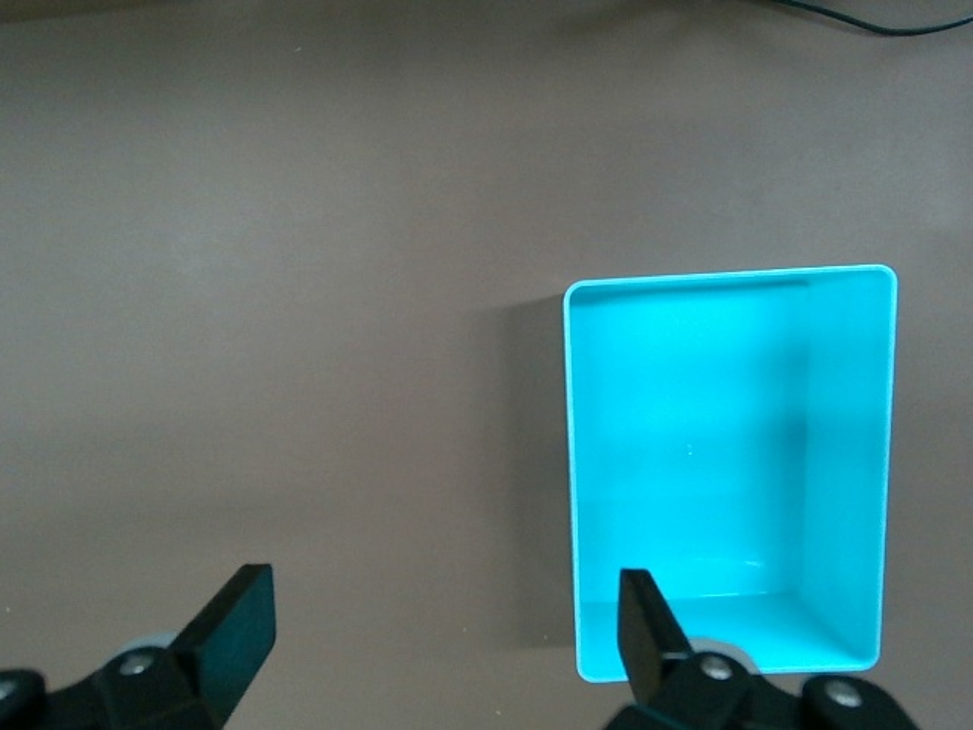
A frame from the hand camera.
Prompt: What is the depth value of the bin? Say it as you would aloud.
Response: fifty-four centimetres

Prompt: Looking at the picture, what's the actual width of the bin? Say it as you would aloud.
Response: twenty-five centimetres

